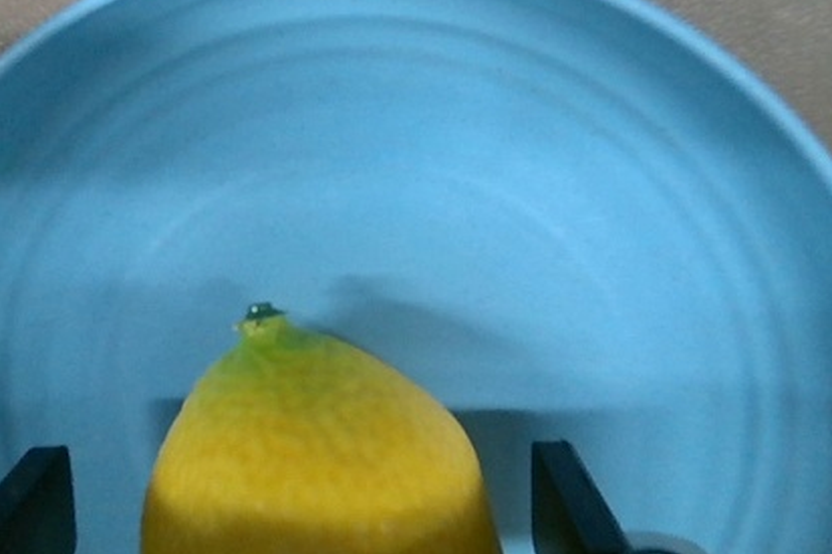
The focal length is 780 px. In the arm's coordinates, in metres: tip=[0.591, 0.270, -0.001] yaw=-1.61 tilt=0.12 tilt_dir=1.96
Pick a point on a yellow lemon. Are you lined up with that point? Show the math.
Yellow lemon: pixel (311, 490)
Where the gripper would land: (308, 439)
Error right in the picture: about 0.009 m
Error up in the picture: about 0.021 m (measured in the arm's xy plane; from this camera angle, the point appears below the landing spot)
Picture right, in the arm's axes = (cos(yaw), sin(yaw)) = (cos(-1.61), sin(-1.61)) = (-0.039, -0.999)
Picture up, in the arm's axes = (-sin(yaw), cos(yaw)) = (0.999, -0.039)
Move = error right * picture right + error up * picture up = 0.009 * (-0.039, -0.999) + 0.021 * (0.999, -0.039) = (0.021, -0.010) m
New position = tip + move = (0.591, 0.270) + (0.021, -0.010) = (0.612, 0.260) m
Distance to move = sqrt(0.021^2 + (-0.010)^2) = 0.023 m
Lined up (within 0.02 m)? 0.023 >= 0.02, so no
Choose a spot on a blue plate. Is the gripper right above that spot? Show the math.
Blue plate: pixel (512, 188)
Where the gripper would land: (308, 439)
Error right in the picture: about 0.042 m
Error up in the picture: about 0.058 m
Picture right, in the arm's axes = (cos(yaw), sin(yaw)) = (cos(-1.61), sin(-1.61)) = (-0.039, -0.999)
Picture up, in the arm's axes = (-sin(yaw), cos(yaw)) = (0.999, -0.039)
Move = error right * picture right + error up * picture up = 0.042 * (-0.039, -0.999) + 0.058 * (0.999, -0.039) = (0.056, -0.044) m
New position = tip + move = (0.591, 0.270) + (0.056, -0.044) = (0.647, 0.226) m
Distance to move = sqrt(0.056^2 + (-0.044)^2) = 0.071 m
Lined up (within 0.02 m)? 0.071 >= 0.02, so no
